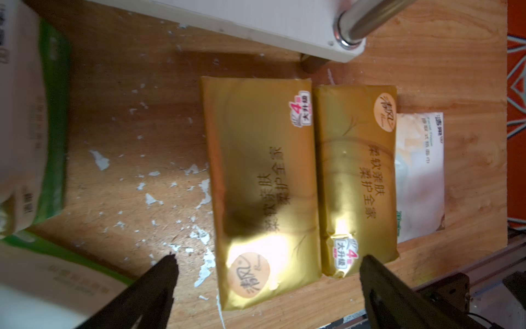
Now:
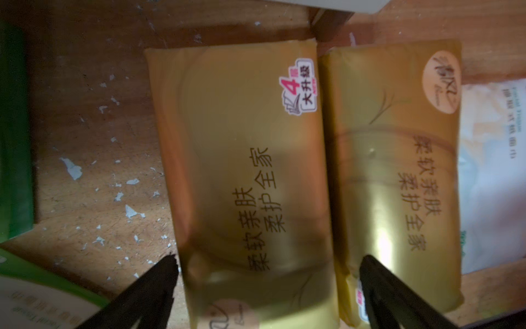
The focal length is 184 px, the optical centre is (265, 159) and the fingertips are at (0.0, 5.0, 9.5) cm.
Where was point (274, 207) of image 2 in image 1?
[283, 187]
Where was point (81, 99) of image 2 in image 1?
[114, 101]
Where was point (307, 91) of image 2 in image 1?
[305, 112]
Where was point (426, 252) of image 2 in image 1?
[376, 219]
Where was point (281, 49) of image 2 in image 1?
[290, 84]
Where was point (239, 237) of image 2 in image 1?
[260, 207]
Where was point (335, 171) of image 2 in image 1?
[320, 166]
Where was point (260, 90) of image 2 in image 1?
[277, 109]
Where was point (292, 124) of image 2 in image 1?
[296, 132]
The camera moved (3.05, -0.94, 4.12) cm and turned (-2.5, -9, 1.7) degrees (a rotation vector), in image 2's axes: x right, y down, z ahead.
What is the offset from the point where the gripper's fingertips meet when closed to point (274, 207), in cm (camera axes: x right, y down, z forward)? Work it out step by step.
Match in image 1: (283, 187)
Lens distortion: small
Corrected for the turn = (283, 187) rotated by (2.5, 9, -1.7) degrees = (313, 179)
Disparity in x = 313 - 274 = 39 px
Pixels from centre = 313 - 265 = 48 px
Depth = (focal length * move right - pixels from centre * move ahead) / disparity = (184 * 3.05 - 48 * 4.12) / 39 = (561.2 - 197.76) / 39 = 363.44 / 39 = 9.3 cm
Right of the camera = (x - centre x) * depth / focal length = (274 - 265) * 9.3 / 184 = 0.5 cm
Down from the camera = (y - centre y) * depth / focal length = (207 - 159) * 9.3 / 184 = 2.4 cm
From the fingertips = (right, down, depth) - fingertips = (0.5, 2.4, 9.3) - (0.0, 5.0, 9.5) = (0.5, -2.6, -0.2) cm
Between the fingers? no
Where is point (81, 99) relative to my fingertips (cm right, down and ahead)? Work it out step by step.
Match in image 1: (114, 101)
Lens distortion: small
Corrected for the turn = (114, 101) rotated by (2.5, 9, -1.7) degrees = (154, 102)
Disparity in x = 154 - 81 = 73 px
Pixels from centre = 154 - 265 = -111 px
Depth = (focal length * move right - pixels from centre * move ahead) / disparity = (184 * 3.05 - (-111) * 4.12) / 73 = (561.2 - (-457.32)) / 73 = 1018.52 / 73 = 14.0 cm
Right of the camera ≈ -14.1 cm
Down from the camera ≈ -4.3 cm
From the fingertips = (right, down, depth) - fingertips = (-14.1, -4.3, 14.0) - (0.0, 5.0, 9.5) = (-14.1, -9.3, 4.5) cm
Between the fingers? no
